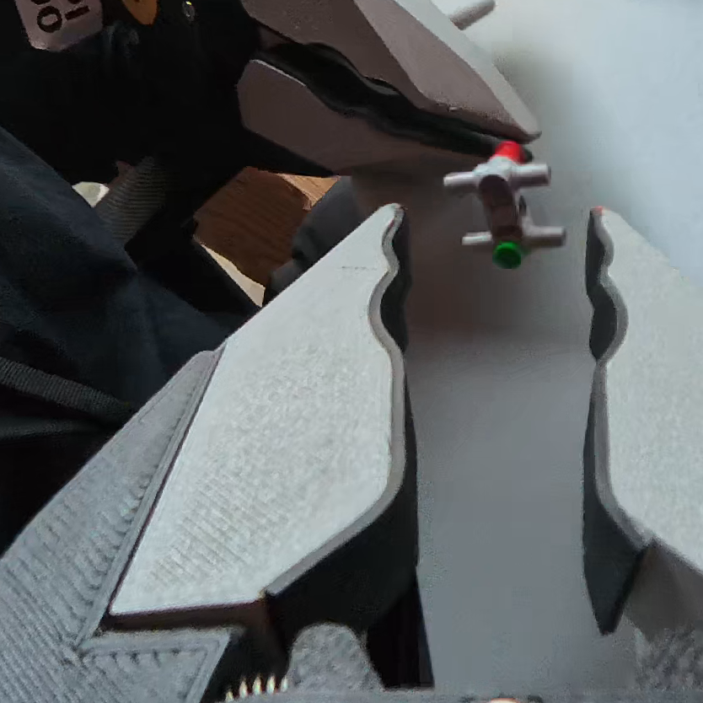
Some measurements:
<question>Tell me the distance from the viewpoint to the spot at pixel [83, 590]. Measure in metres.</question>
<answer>About 0.074 m from the camera.</answer>
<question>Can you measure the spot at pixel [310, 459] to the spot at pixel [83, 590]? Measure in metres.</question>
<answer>Best guess: 0.024 m.</answer>
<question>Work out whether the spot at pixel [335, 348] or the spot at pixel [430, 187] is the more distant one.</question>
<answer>The spot at pixel [430, 187] is the more distant one.</answer>
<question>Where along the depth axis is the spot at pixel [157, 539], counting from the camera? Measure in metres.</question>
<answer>0.077 m or so.</answer>
